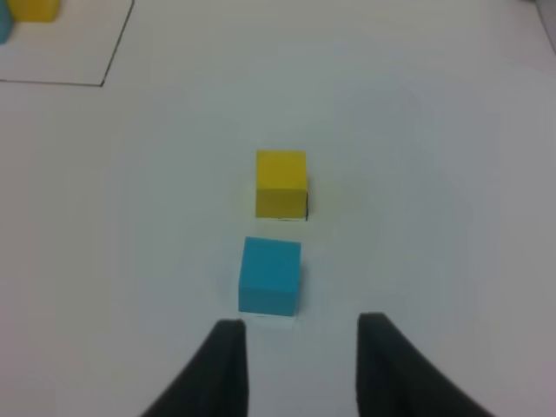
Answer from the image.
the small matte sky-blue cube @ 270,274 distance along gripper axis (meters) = 0.221
